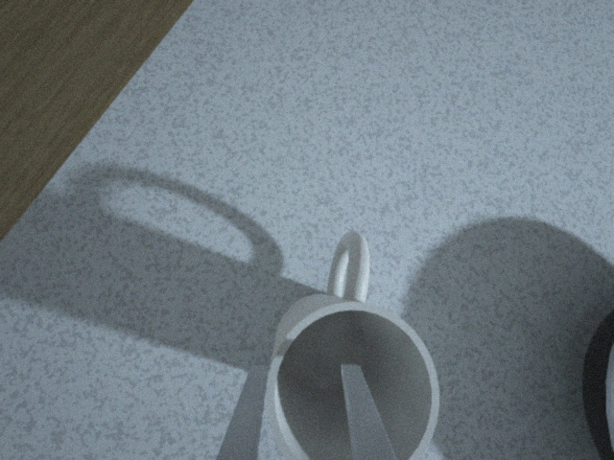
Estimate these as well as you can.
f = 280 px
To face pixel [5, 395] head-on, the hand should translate 188 mm to the left and 76 mm down.
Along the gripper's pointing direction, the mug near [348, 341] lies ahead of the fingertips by 81 mm.
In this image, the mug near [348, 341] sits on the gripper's right.
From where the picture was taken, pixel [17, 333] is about 183 mm away.
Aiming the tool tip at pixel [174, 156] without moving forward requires 99 mm to the left and 65 mm up.
